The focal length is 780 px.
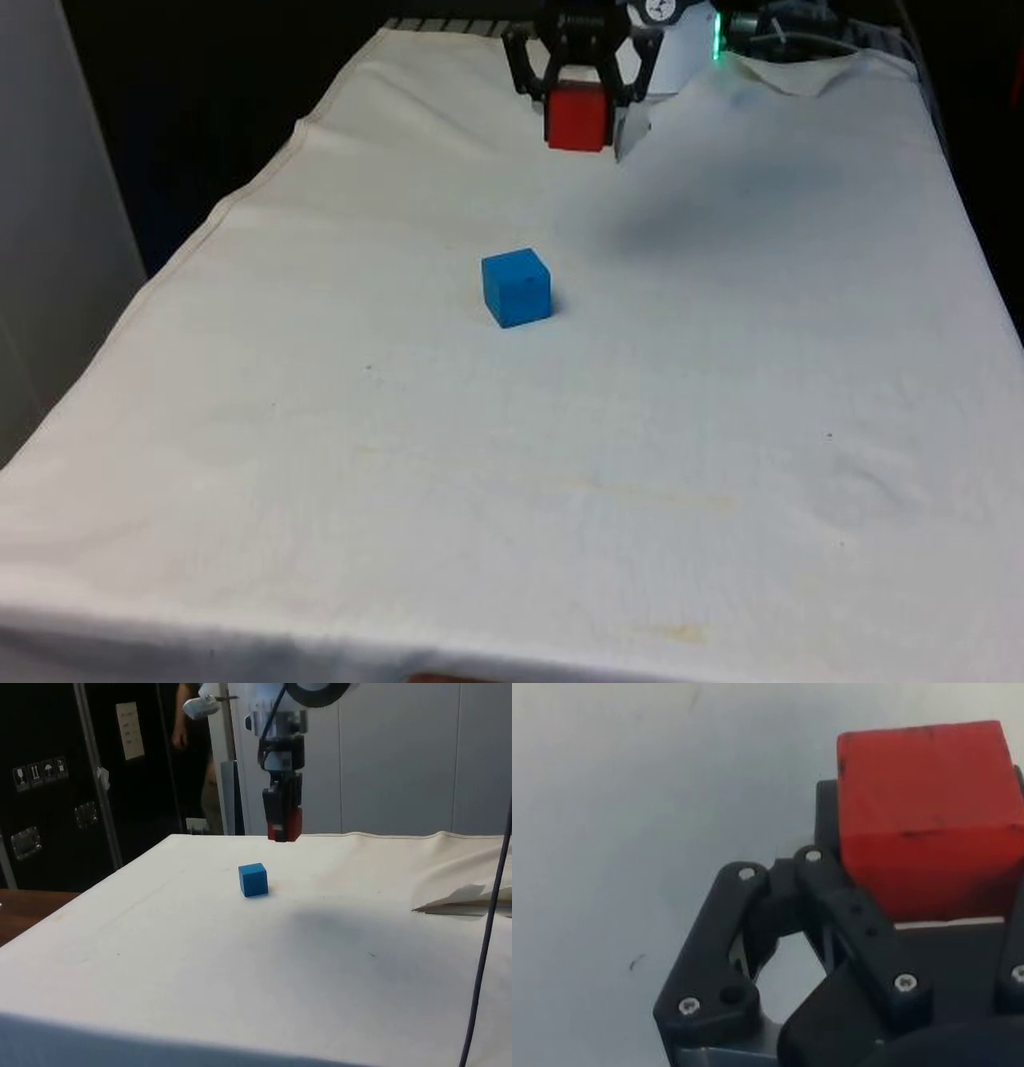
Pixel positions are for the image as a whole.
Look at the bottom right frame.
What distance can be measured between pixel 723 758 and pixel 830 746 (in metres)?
0.053

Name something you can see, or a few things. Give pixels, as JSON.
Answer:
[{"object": "red cube", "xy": [928, 816]}]

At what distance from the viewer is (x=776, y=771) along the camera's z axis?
39.8cm

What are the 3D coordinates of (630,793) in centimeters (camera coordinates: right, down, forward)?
(-6.9, -4.1, 40.9)

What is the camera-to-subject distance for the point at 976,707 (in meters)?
0.375

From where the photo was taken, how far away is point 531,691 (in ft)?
1.247

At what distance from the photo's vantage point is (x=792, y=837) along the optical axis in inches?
16.56

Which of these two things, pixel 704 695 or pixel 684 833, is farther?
pixel 684 833

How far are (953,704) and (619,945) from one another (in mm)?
234

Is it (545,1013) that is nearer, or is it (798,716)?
(798,716)

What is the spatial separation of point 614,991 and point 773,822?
0.523 feet

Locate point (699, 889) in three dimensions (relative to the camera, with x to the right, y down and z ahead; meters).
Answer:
(-0.038, 0.008, 0.443)

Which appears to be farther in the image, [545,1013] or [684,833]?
[545,1013]

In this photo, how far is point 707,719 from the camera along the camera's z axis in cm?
38.4

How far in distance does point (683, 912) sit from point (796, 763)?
115 mm

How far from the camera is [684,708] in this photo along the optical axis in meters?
0.381

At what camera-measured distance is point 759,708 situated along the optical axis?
14.93 inches

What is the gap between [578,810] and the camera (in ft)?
1.366
